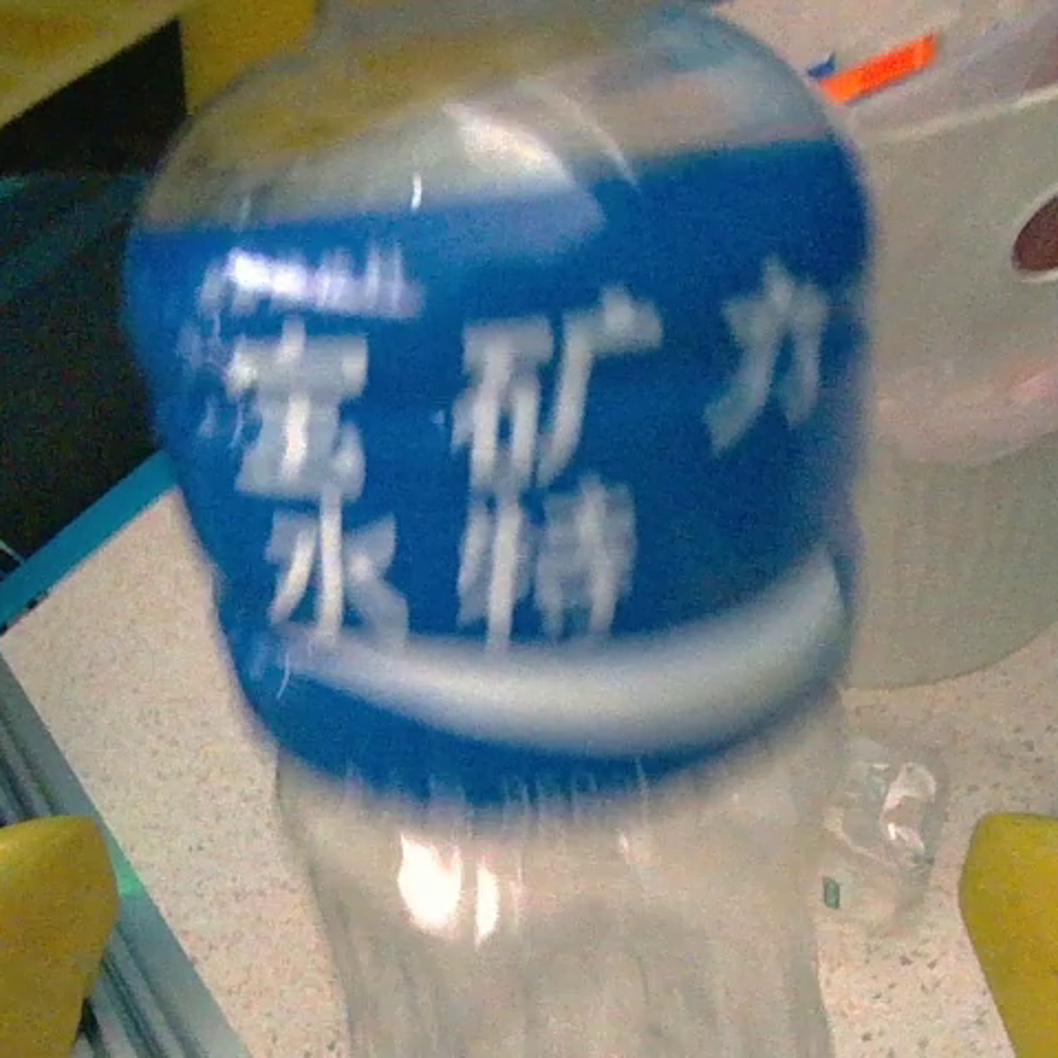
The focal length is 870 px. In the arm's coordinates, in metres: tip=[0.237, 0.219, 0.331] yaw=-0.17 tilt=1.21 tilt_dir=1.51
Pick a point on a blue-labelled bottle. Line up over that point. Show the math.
Blue-labelled bottle: at (497, 292)
Where the gripper would land: below the picture
Gap right in the picture ≈ 0.015 m
Gap up in the picture ≈ 0.015 m
Picture right, in the arm's axes = (cos(yaw), sin(yaw)) = (cos(-0.17), sin(-0.17)) = (0.986, -0.169)
Picture up, in the arm's axes = (-sin(yaw), cos(yaw)) = (0.169, 0.986)
Move = gap right × picture right + gap up × picture up = 0.015 × (0.986, -0.169) + 0.015 × (0.169, 0.986) = (0.017, 0.012) m
Goal = tip + move = (0.237, 0.219) + (0.017, 0.012) = (0.254, 0.231) m
Length of the move = √(0.017² + 0.012²) = 0.021 m
Lined up already (within 0.02 m)? 0.021 ≥ 0.02, so no
